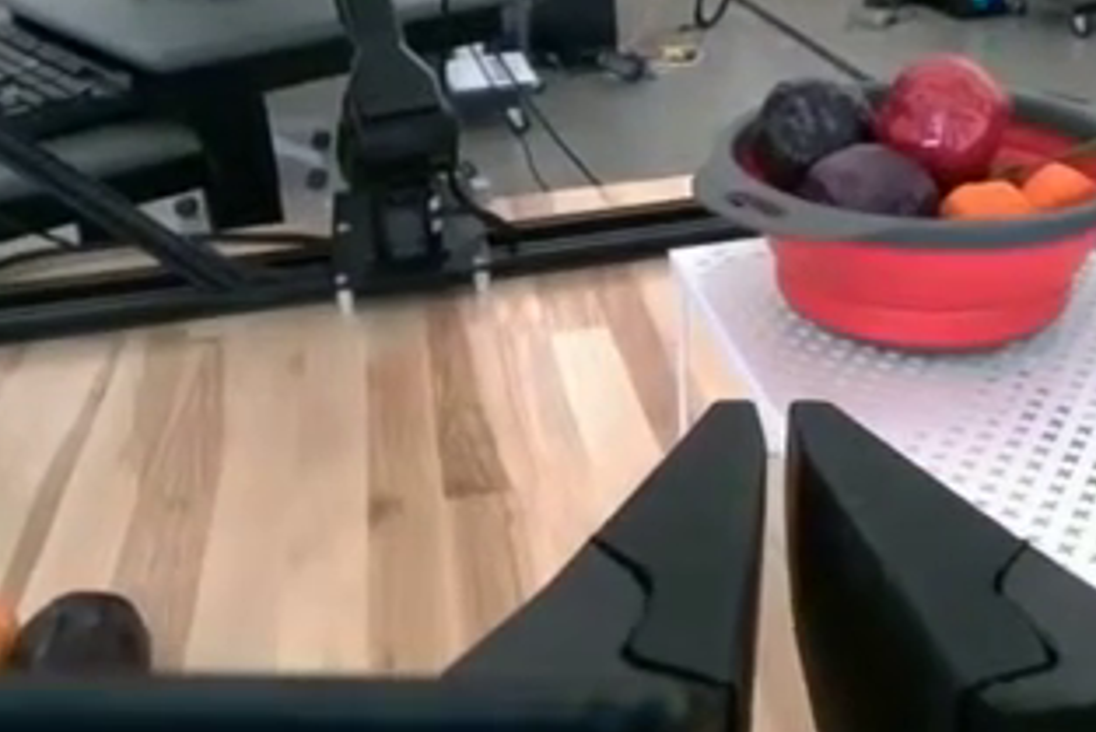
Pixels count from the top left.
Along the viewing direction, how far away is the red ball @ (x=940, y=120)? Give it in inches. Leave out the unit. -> 20.2
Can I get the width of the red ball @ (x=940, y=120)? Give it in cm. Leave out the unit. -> 5.5
